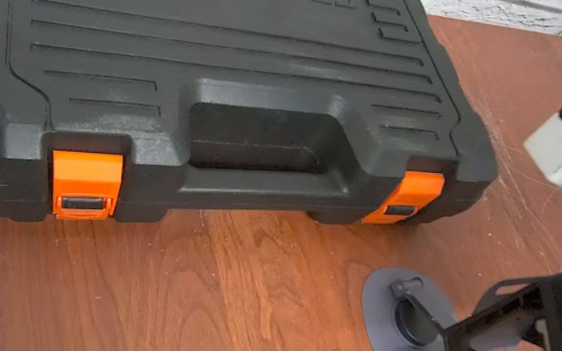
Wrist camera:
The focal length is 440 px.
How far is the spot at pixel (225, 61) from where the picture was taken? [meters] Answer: I'd estimate 0.284 m.
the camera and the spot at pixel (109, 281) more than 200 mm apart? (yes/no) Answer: Yes
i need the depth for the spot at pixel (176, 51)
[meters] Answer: 0.269 m.
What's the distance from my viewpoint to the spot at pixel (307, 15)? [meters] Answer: Its depth is about 0.350 m.
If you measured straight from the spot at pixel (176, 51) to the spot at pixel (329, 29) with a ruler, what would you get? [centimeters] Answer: About 13.1 cm, straight-line.
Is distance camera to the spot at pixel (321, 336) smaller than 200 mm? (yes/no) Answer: No
